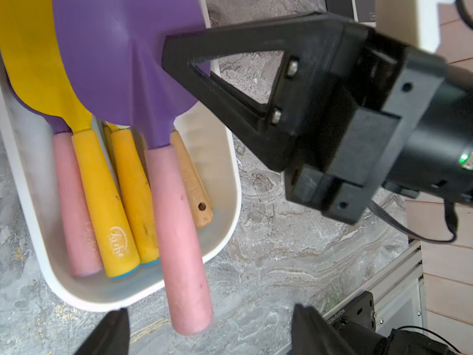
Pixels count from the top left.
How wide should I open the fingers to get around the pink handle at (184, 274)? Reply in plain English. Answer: Approximately 0.020 m.
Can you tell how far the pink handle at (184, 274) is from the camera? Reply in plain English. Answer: 0.153 m or so.
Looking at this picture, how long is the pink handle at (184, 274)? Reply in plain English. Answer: I'd say 0.093 m.
